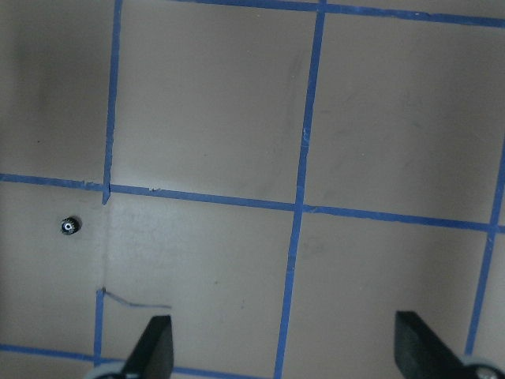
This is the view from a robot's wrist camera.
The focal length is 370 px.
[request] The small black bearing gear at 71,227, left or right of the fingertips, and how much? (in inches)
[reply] 9.8 inches to the left.
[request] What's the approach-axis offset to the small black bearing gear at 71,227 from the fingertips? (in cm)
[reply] 31.0 centimeters.
